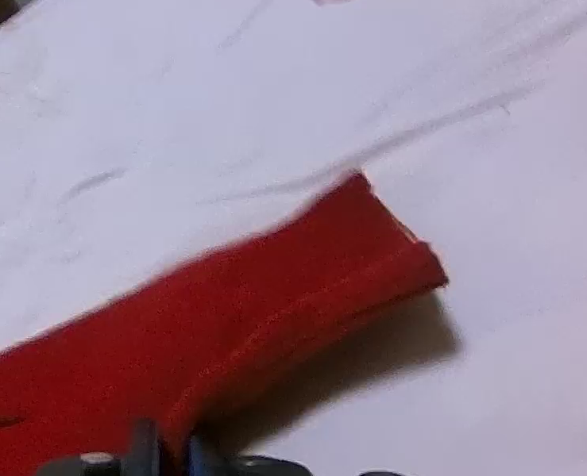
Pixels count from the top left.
1. Estimate depth: the sheet near column 268, row 71. No need to be exact.
270 millimetres
2. is the surface at column 124, row 36 closer than 700 millimetres to the camera
yes
3. What depth does the camera see the sweater near column 174, row 327 at? No need to be exact.
171 millimetres
4. need distance the sheet near column 268, row 71 to the sweater near column 174, row 327
No need to be exact.
146 millimetres
5. From this vantage point, how far off is the surface at column 414, row 407? No need to be exact.
149 millimetres
6. In terms of distance to the camera, which is greater: the surface at column 505, row 63 or the cuff near column 395, row 247?
the surface at column 505, row 63
7. Please tell me the depth of the surface at column 469, row 266 as seen from the camera. No need to be exact.
174 millimetres
